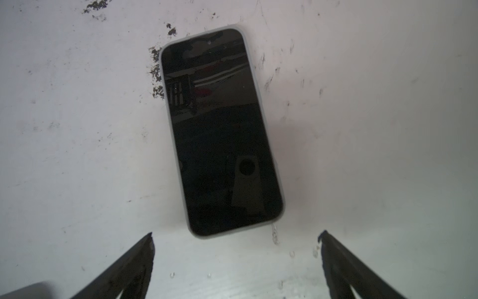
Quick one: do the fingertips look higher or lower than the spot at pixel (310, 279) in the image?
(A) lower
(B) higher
(B)
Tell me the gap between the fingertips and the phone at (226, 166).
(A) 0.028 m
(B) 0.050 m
(B)
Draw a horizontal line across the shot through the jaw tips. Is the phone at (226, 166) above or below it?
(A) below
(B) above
(B)
